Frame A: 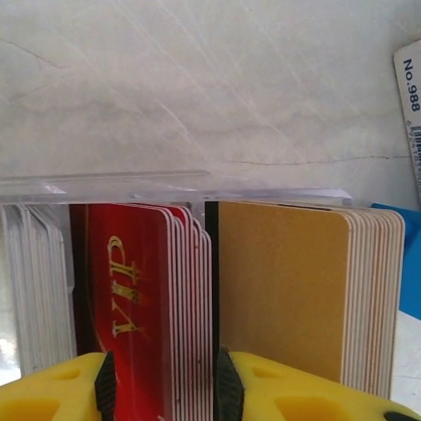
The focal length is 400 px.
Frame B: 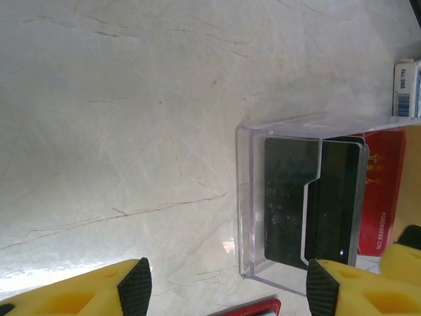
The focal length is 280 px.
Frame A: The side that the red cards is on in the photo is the left.
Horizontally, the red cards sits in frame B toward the right.
